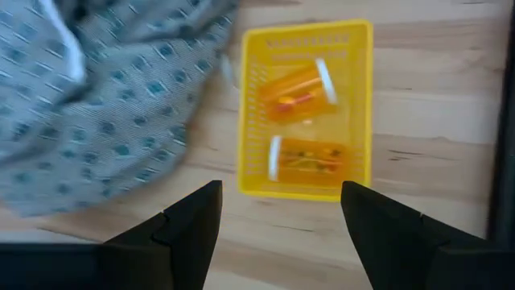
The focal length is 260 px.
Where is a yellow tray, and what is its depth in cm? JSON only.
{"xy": [282, 48], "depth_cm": 25.9}
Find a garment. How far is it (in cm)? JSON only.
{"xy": [108, 61], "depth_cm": 25.7}
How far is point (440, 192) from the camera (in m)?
0.246
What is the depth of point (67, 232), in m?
0.368
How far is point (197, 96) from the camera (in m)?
0.296
